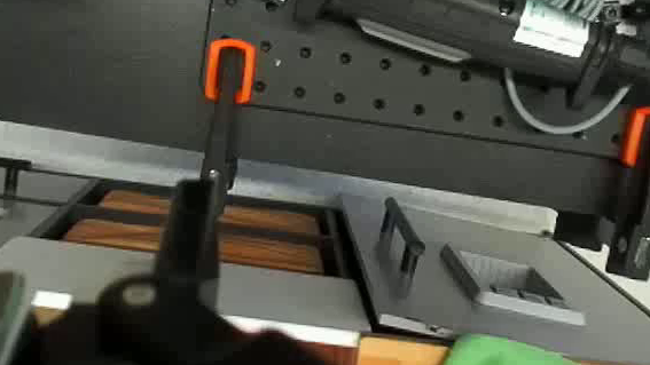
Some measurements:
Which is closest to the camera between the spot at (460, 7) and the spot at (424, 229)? the spot at (460, 7)
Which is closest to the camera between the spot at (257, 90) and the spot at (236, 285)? the spot at (257, 90)
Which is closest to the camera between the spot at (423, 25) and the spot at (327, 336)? the spot at (423, 25)
